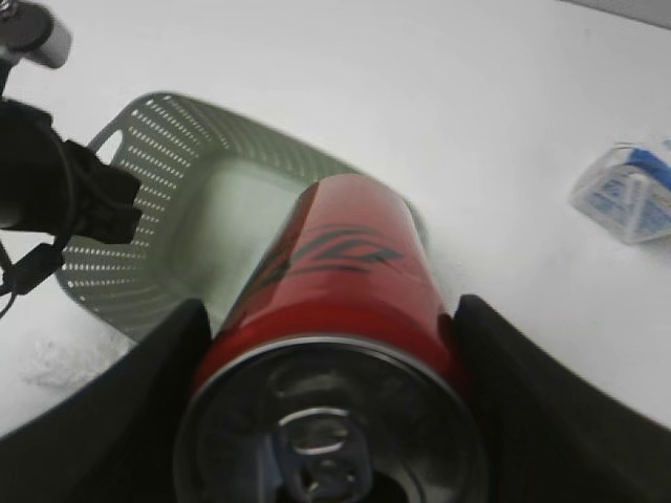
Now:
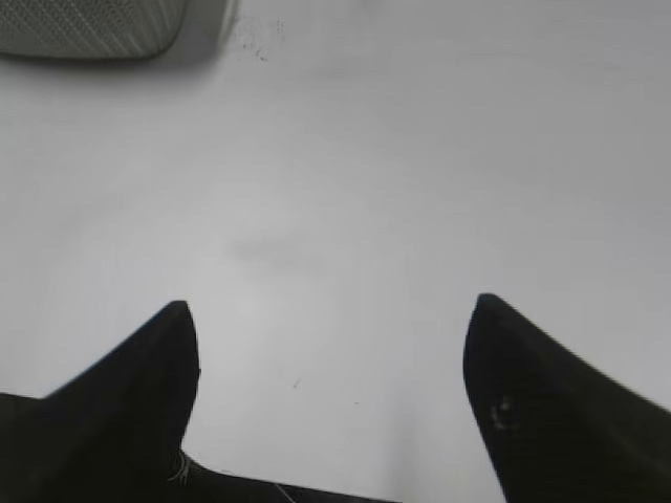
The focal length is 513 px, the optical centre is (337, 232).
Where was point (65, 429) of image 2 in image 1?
on the gripper
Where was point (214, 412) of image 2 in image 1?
out of view
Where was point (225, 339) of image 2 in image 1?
out of view
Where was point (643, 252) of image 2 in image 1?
out of view
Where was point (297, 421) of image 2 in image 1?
out of view
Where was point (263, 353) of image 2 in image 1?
out of view
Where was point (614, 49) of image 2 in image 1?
out of view
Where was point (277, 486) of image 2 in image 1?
out of view
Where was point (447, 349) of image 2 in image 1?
out of view
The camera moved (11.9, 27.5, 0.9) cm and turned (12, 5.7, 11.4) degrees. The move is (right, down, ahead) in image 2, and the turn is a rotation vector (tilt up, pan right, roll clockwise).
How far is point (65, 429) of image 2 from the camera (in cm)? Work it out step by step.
Match in image 1: it moves with the camera, so can't triangulate
Estimated depth: about 7.0 cm
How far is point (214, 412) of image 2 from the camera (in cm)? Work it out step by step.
Match in image 1: out of view, so can't triangulate
Estimated depth: about 32.2 cm
